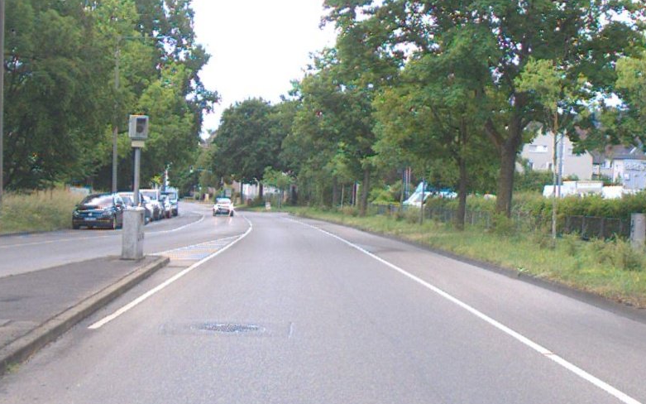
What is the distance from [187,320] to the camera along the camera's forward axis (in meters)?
15.5

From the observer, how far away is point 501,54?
37652mm

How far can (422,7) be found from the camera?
4295 cm

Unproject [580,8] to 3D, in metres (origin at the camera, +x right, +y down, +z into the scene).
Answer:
(7.57, -5.41, 39.17)

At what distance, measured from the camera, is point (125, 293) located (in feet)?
63.7

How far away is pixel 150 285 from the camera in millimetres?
21263

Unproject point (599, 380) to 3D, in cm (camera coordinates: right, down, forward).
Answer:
(235, 144, 1135)

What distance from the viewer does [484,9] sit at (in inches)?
1506

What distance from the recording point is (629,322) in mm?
16687

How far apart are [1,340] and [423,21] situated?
3776cm

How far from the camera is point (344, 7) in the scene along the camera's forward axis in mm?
44860

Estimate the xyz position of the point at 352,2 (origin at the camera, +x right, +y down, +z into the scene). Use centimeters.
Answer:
(100, -642, 4517)

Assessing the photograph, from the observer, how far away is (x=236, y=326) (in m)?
15.2

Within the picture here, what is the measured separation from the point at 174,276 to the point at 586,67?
2004cm
